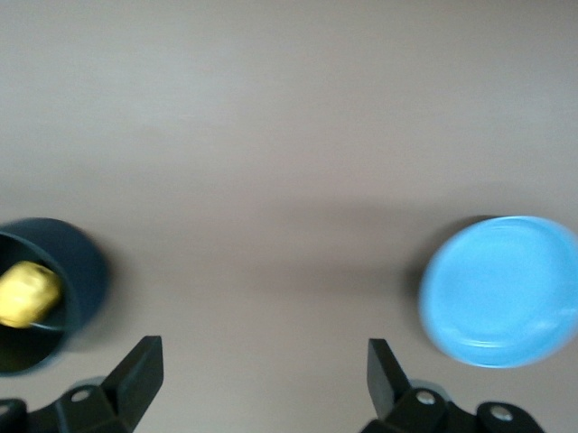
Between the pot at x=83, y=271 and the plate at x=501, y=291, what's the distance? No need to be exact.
0.51 m

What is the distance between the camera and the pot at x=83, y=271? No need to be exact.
0.39 m

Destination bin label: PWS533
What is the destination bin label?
The destination bin label is PWS533.

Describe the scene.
A plain, pale surface is seen from above, with a dark blue cup-like container on the left holding a yellow, rounded object. A light blue round dish sits on the right. Two black gripper fingers reach in from the bottom edge.

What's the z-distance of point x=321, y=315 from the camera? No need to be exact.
0.46 m

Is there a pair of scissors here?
No, none in view.

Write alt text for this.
A robot gripper over a pale surface with a dark blue container holding a yellow object and a light blue dish.

